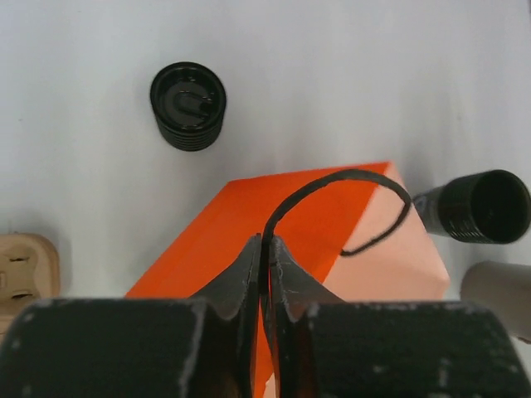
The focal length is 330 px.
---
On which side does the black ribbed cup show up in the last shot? Right.
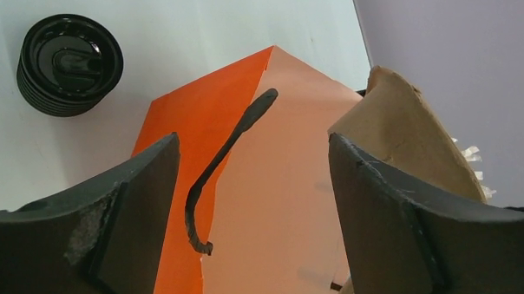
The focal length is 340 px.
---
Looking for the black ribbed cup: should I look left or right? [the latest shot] Left.
